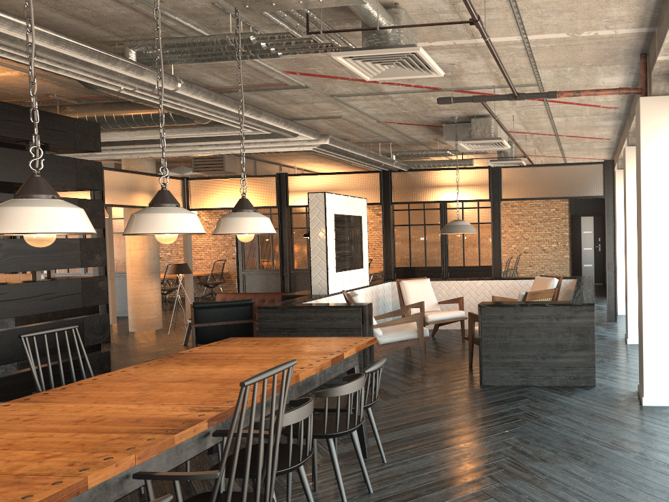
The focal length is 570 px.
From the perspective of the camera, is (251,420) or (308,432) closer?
(251,420)

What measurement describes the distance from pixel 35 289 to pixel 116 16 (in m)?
2.70

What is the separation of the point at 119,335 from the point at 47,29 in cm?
774

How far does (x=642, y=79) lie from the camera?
14.7ft

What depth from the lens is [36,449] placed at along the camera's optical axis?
2453 millimetres

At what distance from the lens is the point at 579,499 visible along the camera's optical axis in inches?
116

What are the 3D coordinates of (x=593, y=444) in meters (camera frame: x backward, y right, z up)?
(-3.68, 1.77, -1.38)

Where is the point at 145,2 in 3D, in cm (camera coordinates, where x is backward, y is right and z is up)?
(-433, -117, 163)

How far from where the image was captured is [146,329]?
1142 centimetres

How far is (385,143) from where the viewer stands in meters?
9.69

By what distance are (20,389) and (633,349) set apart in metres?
6.29

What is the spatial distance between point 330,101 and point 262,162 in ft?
17.2

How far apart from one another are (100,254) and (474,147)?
4.38m

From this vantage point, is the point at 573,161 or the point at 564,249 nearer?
the point at 573,161

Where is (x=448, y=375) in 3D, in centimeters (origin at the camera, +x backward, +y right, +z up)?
(-613, 120, -136)

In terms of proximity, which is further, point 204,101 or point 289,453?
point 204,101

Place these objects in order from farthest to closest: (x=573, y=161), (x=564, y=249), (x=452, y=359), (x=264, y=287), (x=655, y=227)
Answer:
(x=564, y=249) → (x=264, y=287) → (x=573, y=161) → (x=452, y=359) → (x=655, y=227)

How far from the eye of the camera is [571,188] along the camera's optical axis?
8.98m

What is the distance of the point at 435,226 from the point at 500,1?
7.52 metres

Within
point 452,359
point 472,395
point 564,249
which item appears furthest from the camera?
point 564,249

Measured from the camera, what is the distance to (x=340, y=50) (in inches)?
172

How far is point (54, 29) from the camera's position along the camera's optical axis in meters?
5.02

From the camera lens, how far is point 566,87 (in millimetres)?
5687
